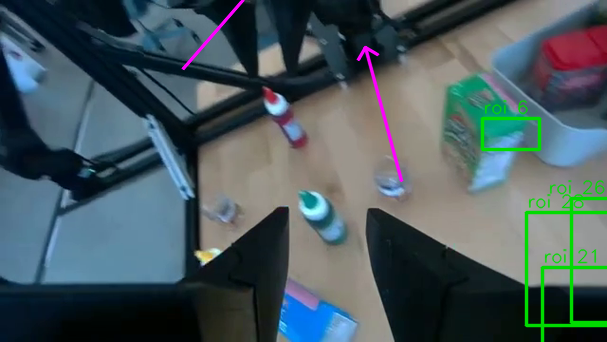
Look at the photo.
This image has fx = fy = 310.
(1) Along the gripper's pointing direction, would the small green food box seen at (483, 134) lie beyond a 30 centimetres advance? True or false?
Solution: False.
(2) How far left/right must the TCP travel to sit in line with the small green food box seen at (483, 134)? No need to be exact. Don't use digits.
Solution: Right fifteen centimetres.
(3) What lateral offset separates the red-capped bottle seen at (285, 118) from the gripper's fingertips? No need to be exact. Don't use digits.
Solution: Left four centimetres.
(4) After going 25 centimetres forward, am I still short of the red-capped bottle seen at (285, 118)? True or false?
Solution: True.
